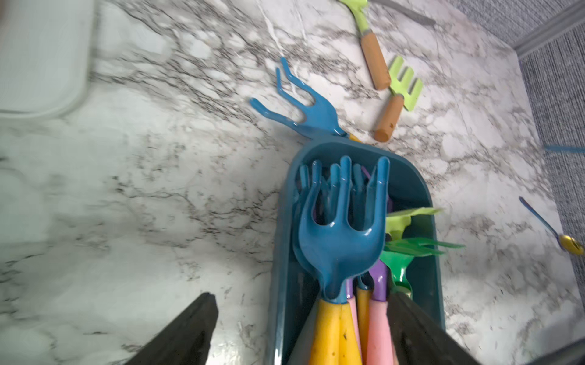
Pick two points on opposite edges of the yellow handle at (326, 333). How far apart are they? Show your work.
Real size ≈ 1.7 cm
Edges: (314, 331), (340, 336)
Apparent size = sqrt((340 - 314)^2 + (336 - 331)^2) = 26 px
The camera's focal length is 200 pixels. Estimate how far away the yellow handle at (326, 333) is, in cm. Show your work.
Distance from the camera = focal length * real size / apparent size = 200 * 1.7 / 26 = 13.1 cm
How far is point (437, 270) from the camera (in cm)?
19.5
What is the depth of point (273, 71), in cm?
24.5
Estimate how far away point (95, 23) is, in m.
0.18
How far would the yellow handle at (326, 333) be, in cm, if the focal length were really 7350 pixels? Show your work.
Distance from the camera = focal length * real size / apparent size = 7350 * 1.7 / 26 = 480.6 cm
